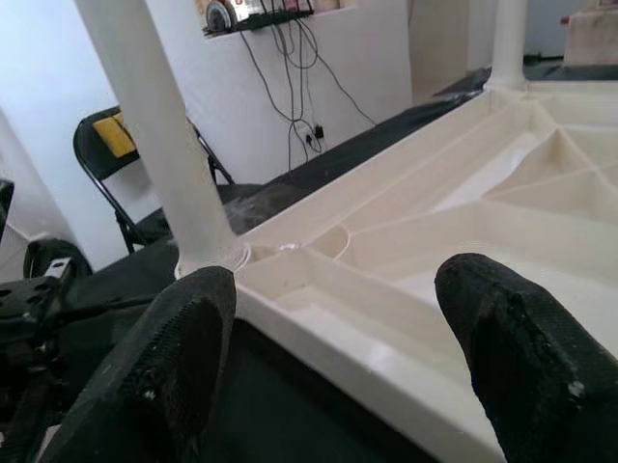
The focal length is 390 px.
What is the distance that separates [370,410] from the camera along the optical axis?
0.19 metres

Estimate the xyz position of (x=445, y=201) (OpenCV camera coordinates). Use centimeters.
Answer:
(11.9, -2.4, 34.9)

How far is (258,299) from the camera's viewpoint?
23.2 centimetres

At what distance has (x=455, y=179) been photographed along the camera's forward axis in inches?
14.61

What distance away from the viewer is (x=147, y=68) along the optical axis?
212 mm

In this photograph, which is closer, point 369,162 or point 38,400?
point 38,400

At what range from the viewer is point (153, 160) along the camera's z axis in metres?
0.24

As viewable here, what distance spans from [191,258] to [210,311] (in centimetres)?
20.3

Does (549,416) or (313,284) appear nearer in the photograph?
(549,416)

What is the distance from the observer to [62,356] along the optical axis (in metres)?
0.18

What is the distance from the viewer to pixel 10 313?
0.17 m

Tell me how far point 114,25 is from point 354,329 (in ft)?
0.68

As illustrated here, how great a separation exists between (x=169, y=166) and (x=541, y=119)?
366 mm

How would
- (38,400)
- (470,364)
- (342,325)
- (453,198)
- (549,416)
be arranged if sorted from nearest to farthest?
1. (549,416)
2. (470,364)
3. (38,400)
4. (342,325)
5. (453,198)

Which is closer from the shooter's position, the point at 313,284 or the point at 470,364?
the point at 470,364

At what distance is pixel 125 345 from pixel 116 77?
19.4 cm

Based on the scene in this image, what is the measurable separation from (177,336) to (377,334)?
0.16m

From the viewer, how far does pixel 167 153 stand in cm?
23.7

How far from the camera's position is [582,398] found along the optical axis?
2.21 inches

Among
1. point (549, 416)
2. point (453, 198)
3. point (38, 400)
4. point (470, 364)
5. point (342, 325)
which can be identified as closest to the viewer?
point (549, 416)

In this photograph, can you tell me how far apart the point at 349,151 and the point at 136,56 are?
0.34m

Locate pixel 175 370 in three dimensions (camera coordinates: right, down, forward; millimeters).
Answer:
(-23, 24, 65)

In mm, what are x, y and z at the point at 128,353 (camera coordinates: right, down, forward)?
(-30, 20, 63)
